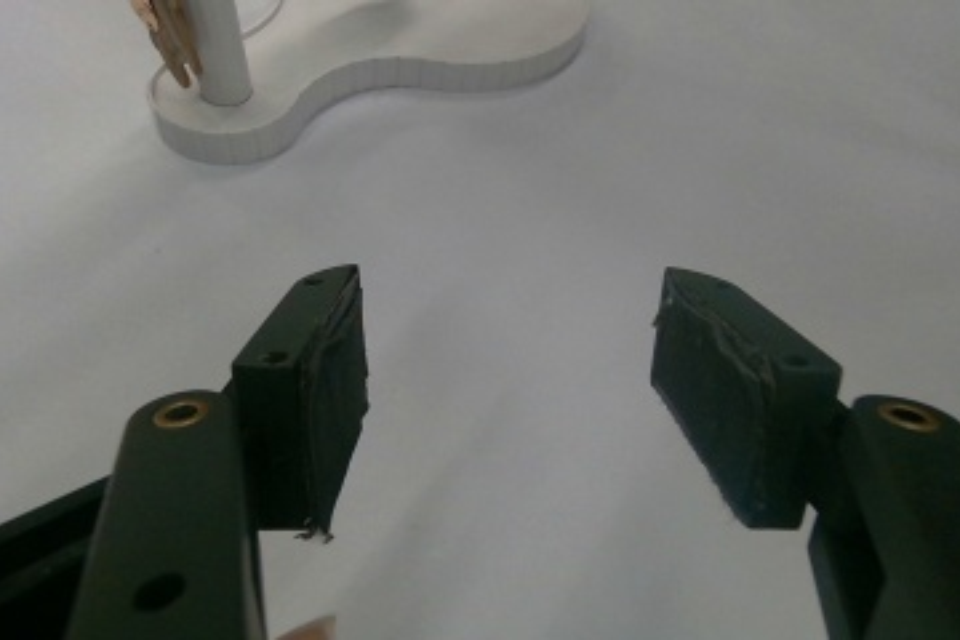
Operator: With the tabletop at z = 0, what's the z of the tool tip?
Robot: Roughly 0.086 meters.
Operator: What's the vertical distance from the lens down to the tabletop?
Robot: Roughly 0.173 meters.
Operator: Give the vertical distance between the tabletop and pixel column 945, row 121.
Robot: Roughly 0.000 meters.
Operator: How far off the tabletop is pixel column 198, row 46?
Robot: Roughly 0.035 meters.
